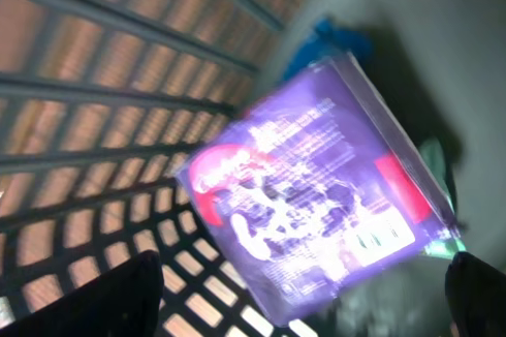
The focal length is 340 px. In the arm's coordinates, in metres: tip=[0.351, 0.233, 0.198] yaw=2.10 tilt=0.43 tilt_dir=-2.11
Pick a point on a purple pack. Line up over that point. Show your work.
Purple pack: pixel (318, 198)
Spot straight below the gripper: (336, 199)
Error right in the picture ≈ -0.011 m
Error up in the picture ≈ -0.001 m
Picture right, in the arm's axes = (cos(yaw), sin(yaw)) = (cos(2.10), sin(2.10)) = (-0.505, 0.863)
Picture up, in the arm's axes = (-sin(yaw), cos(yaw)) = (-0.863, -0.505)
Move = error right × picture right + error up × picture up = -0.011 × (-0.505, 0.863) + (-0.001) × (-0.863, -0.505) = (0.006, -0.009) m
Goal = tip + move = (0.351, 0.233) + (0.006, -0.009) = (0.357, 0.224) m
Length of the move = √(0.006² + (-0.009)²) = 0.011 m
Already lined up (within 0.02 m)? 0.011 < 0.02, so yes
